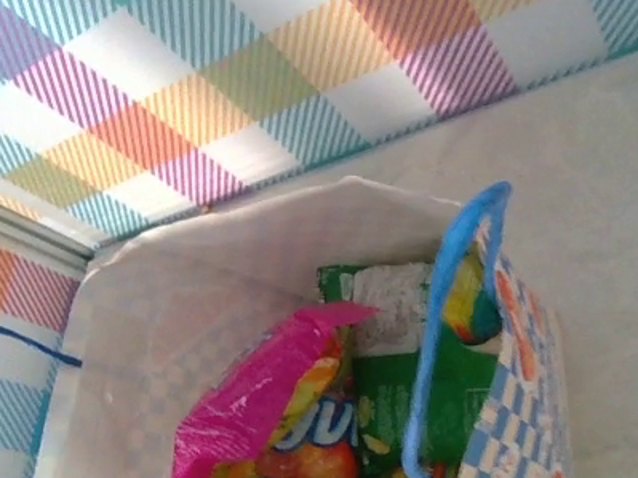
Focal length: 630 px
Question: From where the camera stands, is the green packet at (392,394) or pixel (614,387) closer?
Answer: green packet at (392,394)

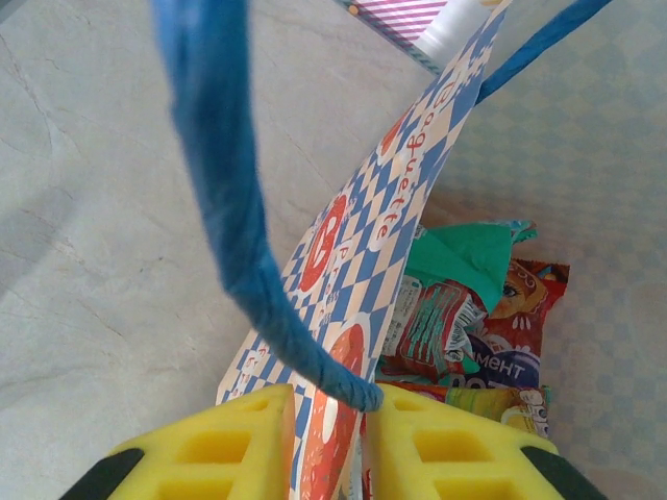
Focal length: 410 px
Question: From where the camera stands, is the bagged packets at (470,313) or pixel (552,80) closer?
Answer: pixel (552,80)

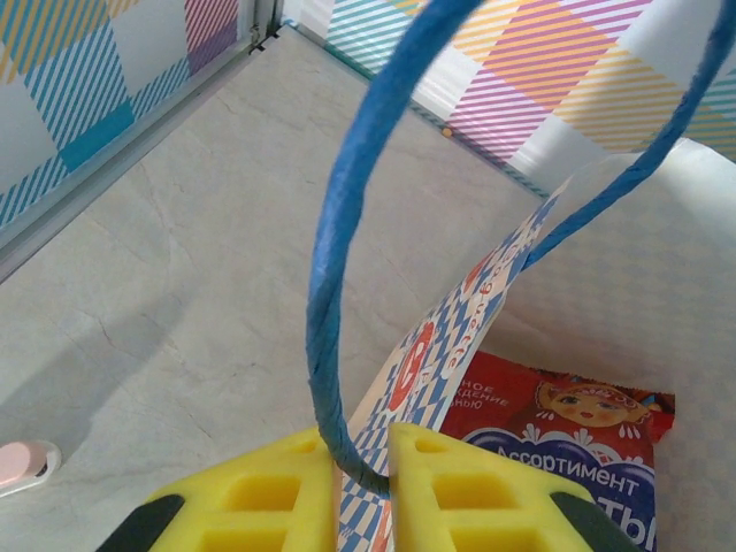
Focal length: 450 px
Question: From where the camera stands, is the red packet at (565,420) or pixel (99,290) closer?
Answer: red packet at (565,420)

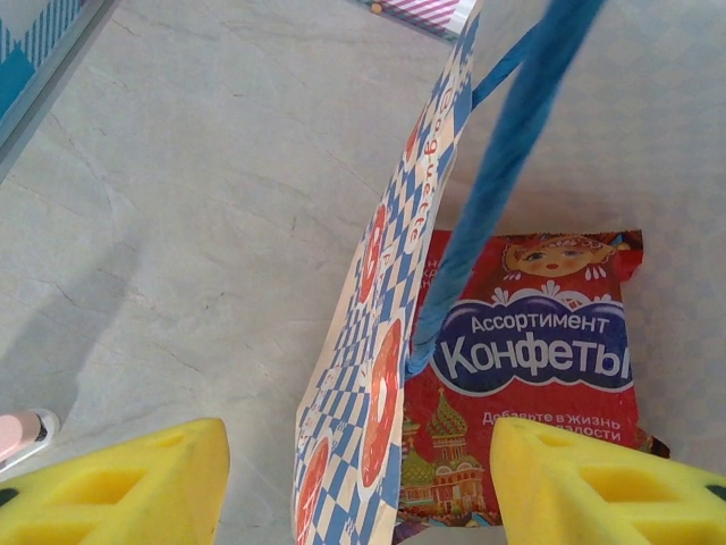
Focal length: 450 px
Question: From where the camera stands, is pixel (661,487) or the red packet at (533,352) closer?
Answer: pixel (661,487)

